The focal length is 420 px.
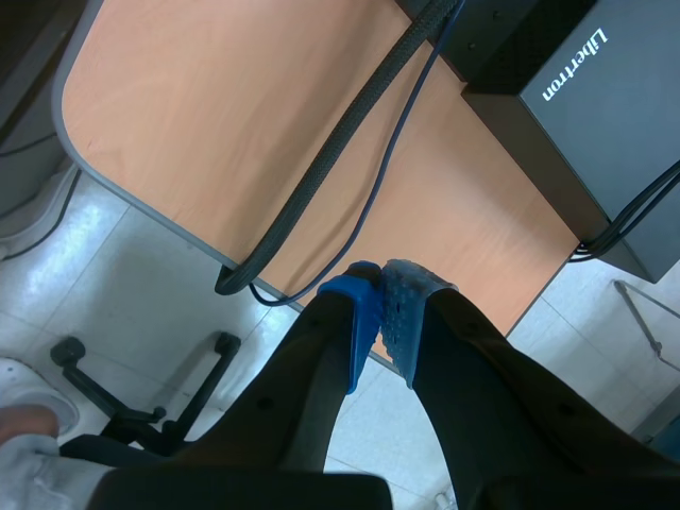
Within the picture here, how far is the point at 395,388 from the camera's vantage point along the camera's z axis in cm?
141.9

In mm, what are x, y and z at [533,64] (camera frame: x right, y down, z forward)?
(134, -140, 292)

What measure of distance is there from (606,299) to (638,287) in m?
0.13

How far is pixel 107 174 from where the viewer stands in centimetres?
30.7

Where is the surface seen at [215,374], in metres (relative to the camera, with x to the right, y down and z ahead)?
(-0.353, 0.307, 1.146)

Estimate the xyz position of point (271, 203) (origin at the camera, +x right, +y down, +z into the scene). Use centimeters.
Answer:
(-6.0, -5.0, 34.7)

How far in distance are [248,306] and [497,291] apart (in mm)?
891

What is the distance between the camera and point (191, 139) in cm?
31.4

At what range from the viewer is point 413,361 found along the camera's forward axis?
10.8 cm

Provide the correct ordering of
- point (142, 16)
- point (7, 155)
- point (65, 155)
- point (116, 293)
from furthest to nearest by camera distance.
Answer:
point (116, 293)
point (65, 155)
point (7, 155)
point (142, 16)

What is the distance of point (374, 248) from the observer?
38.7 centimetres

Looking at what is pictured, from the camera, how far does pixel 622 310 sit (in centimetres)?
153.9

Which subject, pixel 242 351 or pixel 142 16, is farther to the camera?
pixel 242 351

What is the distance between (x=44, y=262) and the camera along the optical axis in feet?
3.38

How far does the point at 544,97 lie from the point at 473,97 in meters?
0.06

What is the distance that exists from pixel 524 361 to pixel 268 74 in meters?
0.30

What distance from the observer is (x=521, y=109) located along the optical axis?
30.0 centimetres

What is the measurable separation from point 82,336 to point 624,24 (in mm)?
1282

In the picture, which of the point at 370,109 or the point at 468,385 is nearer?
the point at 468,385

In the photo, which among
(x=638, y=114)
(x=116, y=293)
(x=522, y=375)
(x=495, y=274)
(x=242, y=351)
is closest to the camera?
(x=522, y=375)

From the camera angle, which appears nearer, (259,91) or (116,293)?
(259,91)

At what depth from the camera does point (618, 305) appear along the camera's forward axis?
60.09 inches
